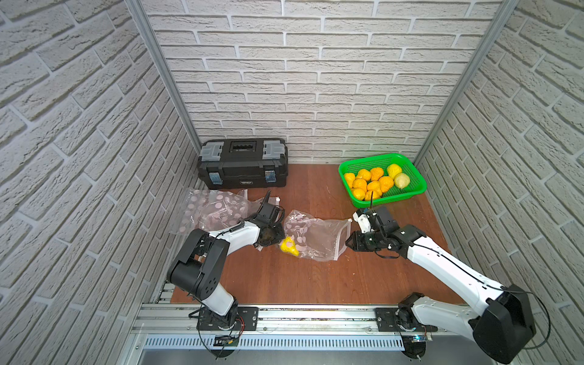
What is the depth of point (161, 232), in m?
0.88
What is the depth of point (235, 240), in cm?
55.4
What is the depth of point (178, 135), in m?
1.00
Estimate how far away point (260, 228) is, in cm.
67.0
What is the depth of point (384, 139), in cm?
115.8
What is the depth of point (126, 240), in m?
0.70
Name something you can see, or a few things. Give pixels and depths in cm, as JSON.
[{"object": "black plastic toolbox", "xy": [245, 162], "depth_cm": 99.2}]
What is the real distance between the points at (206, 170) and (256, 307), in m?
0.60
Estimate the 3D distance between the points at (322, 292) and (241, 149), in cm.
70.6
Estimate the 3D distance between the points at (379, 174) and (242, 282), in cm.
80.2
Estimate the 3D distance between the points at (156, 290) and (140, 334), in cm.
16.0
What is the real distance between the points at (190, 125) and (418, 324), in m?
1.18
